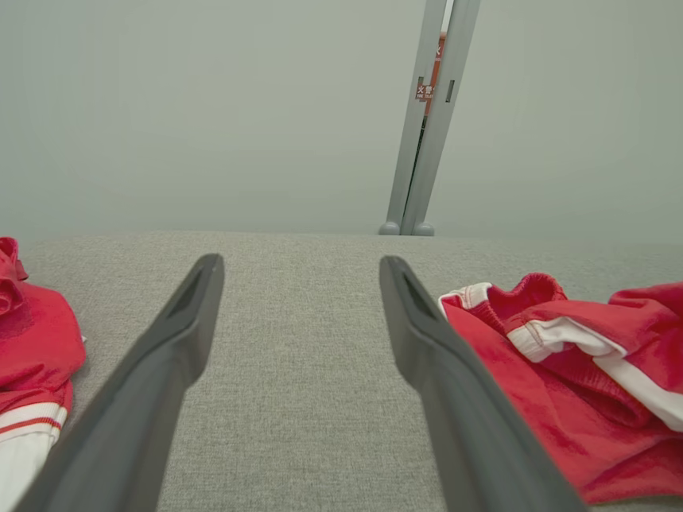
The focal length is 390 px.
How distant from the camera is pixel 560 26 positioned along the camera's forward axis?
617 mm

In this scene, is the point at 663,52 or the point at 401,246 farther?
the point at 663,52

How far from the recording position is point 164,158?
62.9cm

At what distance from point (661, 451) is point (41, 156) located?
0.82 metres

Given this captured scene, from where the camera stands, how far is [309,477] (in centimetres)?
20.0

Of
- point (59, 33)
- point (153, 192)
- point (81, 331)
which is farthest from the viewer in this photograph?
point (153, 192)

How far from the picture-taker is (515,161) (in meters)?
0.73

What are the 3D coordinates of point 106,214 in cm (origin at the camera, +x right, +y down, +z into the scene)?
(-43.4, -7.8, 66.6)

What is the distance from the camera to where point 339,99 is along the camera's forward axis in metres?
0.62

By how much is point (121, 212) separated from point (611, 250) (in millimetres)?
741

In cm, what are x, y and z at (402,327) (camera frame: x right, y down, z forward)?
(1.3, 1.6, 8.8)

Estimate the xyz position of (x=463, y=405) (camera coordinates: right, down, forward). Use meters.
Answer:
(0.020, 0.025, 0.069)

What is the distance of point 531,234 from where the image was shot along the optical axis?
81.6cm

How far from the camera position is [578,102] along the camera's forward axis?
685 mm

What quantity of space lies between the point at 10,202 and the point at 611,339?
0.86m

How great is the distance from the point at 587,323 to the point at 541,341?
0.02 m

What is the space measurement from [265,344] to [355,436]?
86mm

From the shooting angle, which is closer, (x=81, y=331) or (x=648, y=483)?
(x=648, y=483)

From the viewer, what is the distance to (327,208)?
723mm

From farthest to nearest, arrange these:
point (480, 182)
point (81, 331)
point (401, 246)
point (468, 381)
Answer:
point (480, 182), point (401, 246), point (81, 331), point (468, 381)

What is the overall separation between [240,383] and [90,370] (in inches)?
3.92

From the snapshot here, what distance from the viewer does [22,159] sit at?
592mm

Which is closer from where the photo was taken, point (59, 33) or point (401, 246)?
point (401, 246)
